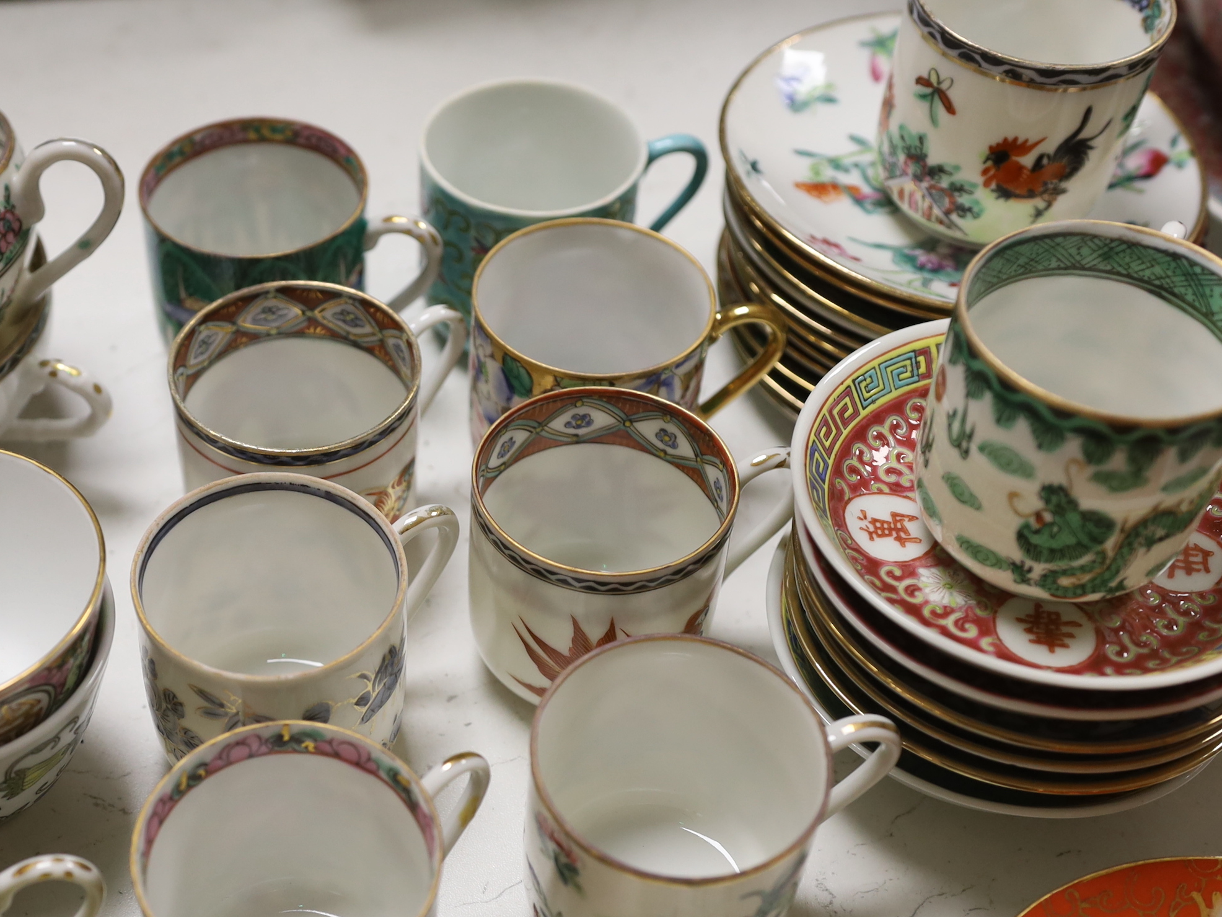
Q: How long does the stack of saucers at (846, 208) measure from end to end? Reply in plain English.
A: Based on the photo, the length of the stack of saucers at (846, 208) is estimated at 11.0 cm.
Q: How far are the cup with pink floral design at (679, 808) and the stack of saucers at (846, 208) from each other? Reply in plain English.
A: The Euclidean distance from the cup with pink floral design at (679, 808) to the stack of saucers at (846, 208) measures 15.2 cm.
